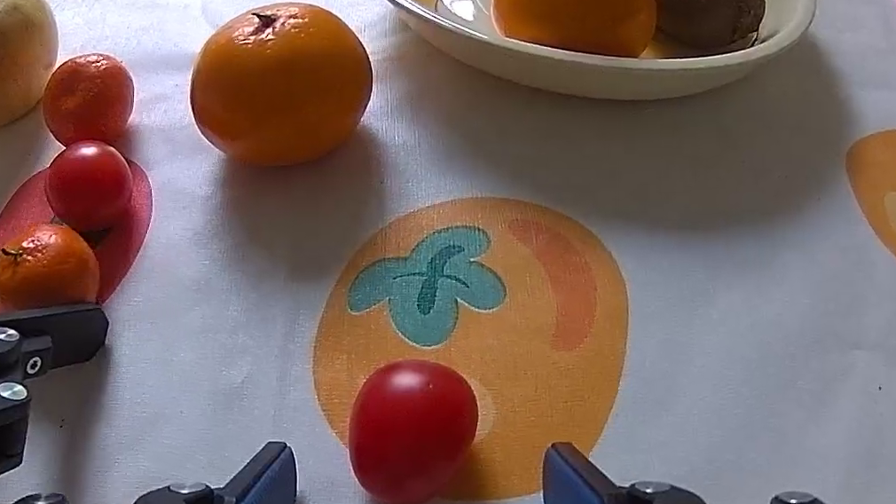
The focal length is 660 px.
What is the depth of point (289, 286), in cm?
19.9
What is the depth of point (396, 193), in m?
0.215
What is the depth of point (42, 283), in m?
0.174
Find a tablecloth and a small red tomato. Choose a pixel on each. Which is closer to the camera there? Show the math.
Tablecloth: at (715, 305), depth ~ 18.6 cm
Small red tomato: at (412, 430), depth ~ 14.7 cm
Depths: 14.7 < 18.6
Closer to the camera: small red tomato
